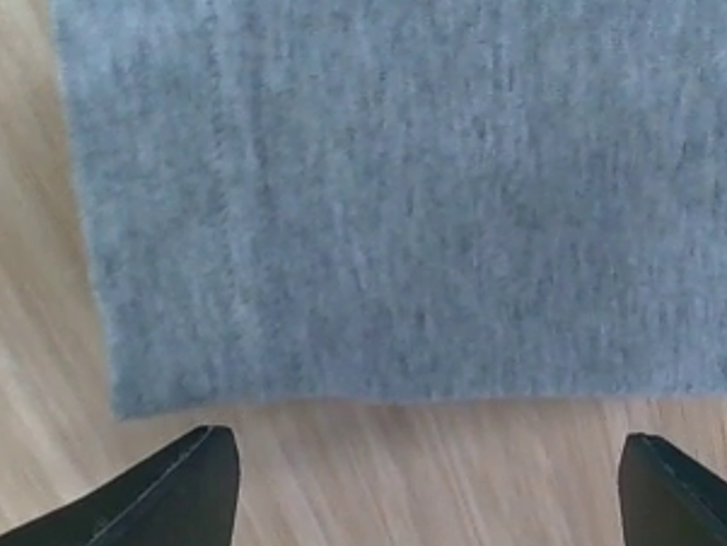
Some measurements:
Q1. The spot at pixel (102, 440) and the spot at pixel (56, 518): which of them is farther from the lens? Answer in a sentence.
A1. I'd go with the spot at pixel (102, 440).

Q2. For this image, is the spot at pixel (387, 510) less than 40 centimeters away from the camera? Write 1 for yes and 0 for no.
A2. 1

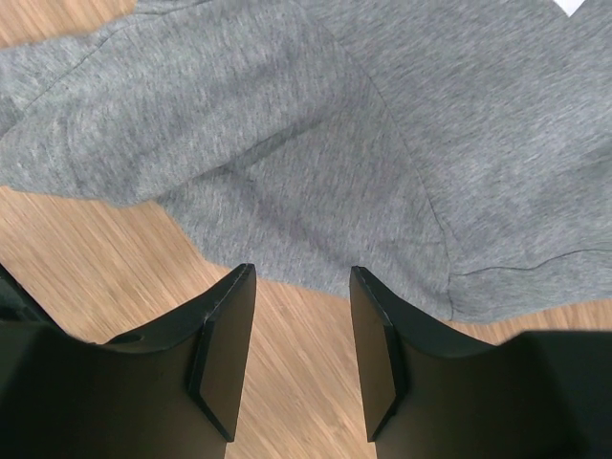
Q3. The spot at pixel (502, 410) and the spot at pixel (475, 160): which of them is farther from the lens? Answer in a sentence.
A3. I'd go with the spot at pixel (475, 160).

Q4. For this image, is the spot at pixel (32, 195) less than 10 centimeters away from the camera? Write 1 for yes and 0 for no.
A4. 0

